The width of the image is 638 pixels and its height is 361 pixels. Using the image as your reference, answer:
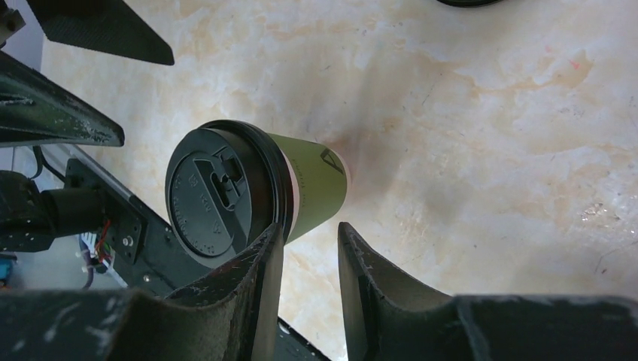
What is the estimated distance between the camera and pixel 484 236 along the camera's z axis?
21.9cm

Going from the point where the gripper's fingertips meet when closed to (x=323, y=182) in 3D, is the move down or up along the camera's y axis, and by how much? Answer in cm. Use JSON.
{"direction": "up", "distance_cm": 2.1}

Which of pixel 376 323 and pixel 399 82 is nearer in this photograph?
pixel 376 323

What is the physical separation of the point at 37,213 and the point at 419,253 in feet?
1.354

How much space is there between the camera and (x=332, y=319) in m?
0.286

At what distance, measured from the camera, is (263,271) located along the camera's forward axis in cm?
9.0

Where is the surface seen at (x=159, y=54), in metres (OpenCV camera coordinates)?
(-0.095, -0.077, 0.193)

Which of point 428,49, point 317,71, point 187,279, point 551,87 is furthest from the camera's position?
point 187,279

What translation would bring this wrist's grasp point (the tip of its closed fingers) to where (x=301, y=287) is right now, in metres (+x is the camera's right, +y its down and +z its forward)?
(-0.013, 0.076, 0.151)

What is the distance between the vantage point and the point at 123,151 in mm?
428

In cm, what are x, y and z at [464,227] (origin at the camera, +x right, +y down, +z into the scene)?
(10.1, 3.1, 22.5)

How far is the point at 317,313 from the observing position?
0.294m

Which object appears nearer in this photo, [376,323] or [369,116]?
[376,323]

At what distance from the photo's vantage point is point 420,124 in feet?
0.768

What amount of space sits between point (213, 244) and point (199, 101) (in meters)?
0.219

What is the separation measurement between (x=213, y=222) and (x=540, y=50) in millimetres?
218

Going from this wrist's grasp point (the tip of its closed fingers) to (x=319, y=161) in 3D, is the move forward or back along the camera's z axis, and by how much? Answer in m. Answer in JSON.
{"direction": "forward", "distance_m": 0.069}

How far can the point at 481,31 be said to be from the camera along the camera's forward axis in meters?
0.210

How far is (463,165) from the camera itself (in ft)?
0.729

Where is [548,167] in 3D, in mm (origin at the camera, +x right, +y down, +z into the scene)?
(141, -9, 198)

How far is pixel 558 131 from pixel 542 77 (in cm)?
3.5

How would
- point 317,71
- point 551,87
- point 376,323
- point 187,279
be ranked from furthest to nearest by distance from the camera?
point 187,279 → point 317,71 → point 551,87 → point 376,323

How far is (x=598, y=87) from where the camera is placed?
183mm

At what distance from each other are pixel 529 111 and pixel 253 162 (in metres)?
0.171

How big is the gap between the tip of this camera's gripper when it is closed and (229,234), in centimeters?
4.8

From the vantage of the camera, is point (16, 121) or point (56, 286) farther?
point (56, 286)

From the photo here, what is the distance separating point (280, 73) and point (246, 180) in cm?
16.6
